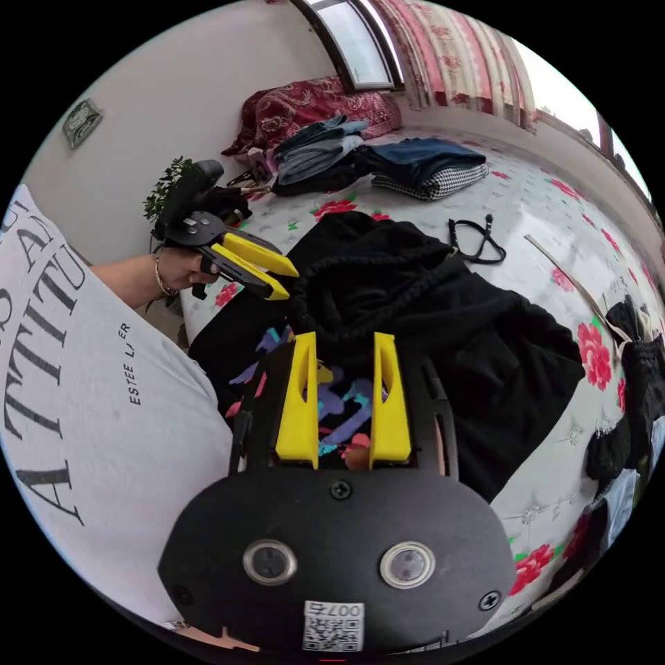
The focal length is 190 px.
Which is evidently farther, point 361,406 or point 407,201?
point 407,201

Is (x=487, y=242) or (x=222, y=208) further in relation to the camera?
(x=222, y=208)

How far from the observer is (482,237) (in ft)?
1.281

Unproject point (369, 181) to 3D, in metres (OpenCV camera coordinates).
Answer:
(0.174, -0.691, 0.684)

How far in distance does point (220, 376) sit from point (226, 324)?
0.148 metres

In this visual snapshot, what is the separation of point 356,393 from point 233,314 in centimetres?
39.4

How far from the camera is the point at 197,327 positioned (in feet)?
1.825

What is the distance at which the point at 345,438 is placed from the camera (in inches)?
11.35

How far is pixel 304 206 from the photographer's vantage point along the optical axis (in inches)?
28.32

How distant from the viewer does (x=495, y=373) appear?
236 mm

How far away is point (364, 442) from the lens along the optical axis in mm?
277

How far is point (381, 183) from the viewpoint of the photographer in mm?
609

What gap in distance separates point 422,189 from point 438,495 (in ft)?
2.531

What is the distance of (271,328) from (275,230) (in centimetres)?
49.5

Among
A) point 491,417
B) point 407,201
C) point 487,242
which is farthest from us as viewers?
point 407,201

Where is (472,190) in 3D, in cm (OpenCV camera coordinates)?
(54.5, -56.6, 49.2)

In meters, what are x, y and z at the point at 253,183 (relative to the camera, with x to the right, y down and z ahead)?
(-0.556, -1.115, 1.074)

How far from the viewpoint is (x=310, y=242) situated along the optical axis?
1.688ft

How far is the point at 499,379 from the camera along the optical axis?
0.232 meters

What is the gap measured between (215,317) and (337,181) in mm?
755

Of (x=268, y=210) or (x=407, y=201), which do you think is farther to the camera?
(x=268, y=210)

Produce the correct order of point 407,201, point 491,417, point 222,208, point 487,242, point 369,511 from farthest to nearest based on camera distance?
point 222,208 → point 407,201 → point 487,242 → point 491,417 → point 369,511

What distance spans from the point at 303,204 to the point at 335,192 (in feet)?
0.505
